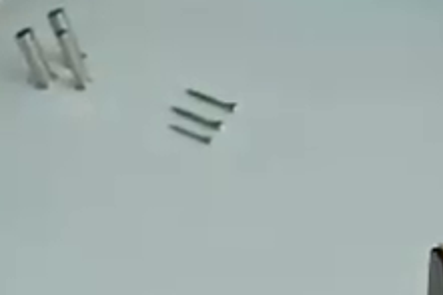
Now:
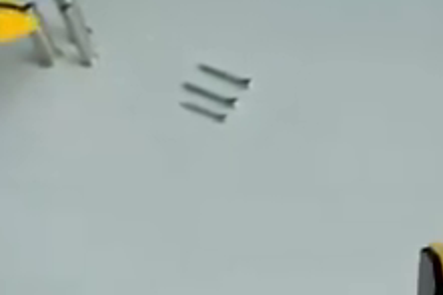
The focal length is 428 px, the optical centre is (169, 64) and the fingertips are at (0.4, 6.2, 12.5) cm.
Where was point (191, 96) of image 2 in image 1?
[179, 118]
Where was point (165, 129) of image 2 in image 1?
[153, 151]
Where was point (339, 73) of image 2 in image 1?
[322, 97]
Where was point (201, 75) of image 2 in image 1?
[189, 99]
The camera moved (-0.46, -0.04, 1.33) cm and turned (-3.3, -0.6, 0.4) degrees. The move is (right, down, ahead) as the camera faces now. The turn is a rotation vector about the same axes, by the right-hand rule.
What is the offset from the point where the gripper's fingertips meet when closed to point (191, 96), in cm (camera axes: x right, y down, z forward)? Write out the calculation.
Same point in image 1: (179, 118)
Lens distortion: small
Corrected for the turn = (179, 118) rotated by (3.3, 0.6, -0.4) degrees = (184, 93)
Shift in x = 184 - 191 = -7 px, too small to triangulate
Depth: about 32.7 cm
Right of the camera = (x - centre x) * depth / focal length = (191 - 169) * 32.7 / 428 = 1.7 cm
Down from the camera = (y - centre y) * depth / focal length = (96 - 64) * 32.7 / 428 = 2.4 cm
From the fingertips = (right, down, depth) - fingertips = (1.7, 2.4, 32.7) - (0.4, 6.2, 12.5) = (1.3, -3.8, 20.2) cm
Would closing now pinch that exact spot? no
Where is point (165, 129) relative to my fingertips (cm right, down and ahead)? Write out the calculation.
Same point in image 1: (153, 151)
Lens distortion: small
Corrected for the turn = (153, 151) rotated by (3.3, 0.6, -0.4) degrees = (158, 126)
Shift in x = 158 - 165 = -7 px, too small to triangulate
Depth: about 30.6 cm
Right of the camera = (x - centre x) * depth / focal length = (165 - 169) * 30.6 / 428 = -0.3 cm
Down from the camera = (y - centre y) * depth / focal length = (129 - 64) * 30.6 / 428 = 4.6 cm
From the fingertips = (right, down, depth) - fingertips = (-0.3, 4.6, 30.6) - (0.4, 6.2, 12.5) = (-0.7, -1.6, 18.1) cm
Would closing now pinch that exact spot? no
